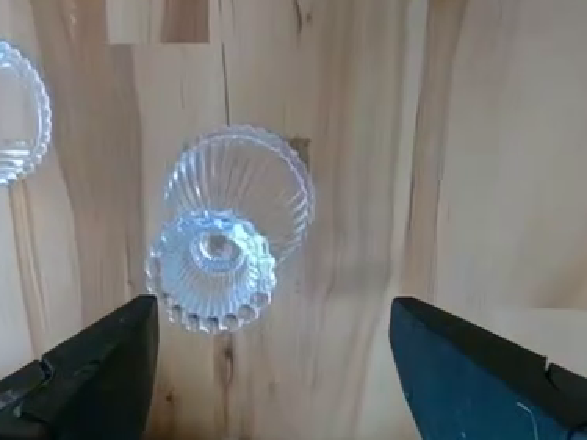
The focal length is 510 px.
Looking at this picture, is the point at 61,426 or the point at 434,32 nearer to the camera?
the point at 61,426

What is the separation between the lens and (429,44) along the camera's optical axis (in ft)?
0.699

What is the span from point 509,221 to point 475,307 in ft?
0.139

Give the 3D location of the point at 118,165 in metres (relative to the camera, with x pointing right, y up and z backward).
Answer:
(-0.080, 0.025, -0.225)

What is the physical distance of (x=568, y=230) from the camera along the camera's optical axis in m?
0.234

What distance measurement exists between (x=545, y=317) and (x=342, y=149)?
0.122 metres

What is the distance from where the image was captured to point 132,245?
0.770ft

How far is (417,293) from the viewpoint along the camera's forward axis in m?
0.242

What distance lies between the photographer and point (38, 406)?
58 mm

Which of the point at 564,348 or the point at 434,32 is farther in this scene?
the point at 564,348

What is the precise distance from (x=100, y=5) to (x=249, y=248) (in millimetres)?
133

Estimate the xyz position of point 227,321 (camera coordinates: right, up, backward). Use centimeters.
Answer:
(-2.0, -3.1, -15.1)

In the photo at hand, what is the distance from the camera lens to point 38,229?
23.3 cm

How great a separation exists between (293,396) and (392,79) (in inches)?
6.22

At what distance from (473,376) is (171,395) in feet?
0.691

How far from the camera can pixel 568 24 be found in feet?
0.695

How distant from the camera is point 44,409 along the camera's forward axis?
5.7 centimetres

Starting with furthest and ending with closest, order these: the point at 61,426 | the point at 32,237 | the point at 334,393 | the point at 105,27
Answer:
the point at 334,393, the point at 32,237, the point at 105,27, the point at 61,426

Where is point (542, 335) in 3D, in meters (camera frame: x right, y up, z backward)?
(0.114, -0.054, -0.247)

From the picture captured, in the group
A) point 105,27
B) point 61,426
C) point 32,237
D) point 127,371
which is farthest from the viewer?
point 32,237

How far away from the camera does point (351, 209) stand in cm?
23.1

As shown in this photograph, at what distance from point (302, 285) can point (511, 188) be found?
3.90 inches

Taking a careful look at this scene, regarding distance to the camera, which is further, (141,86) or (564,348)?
(564,348)
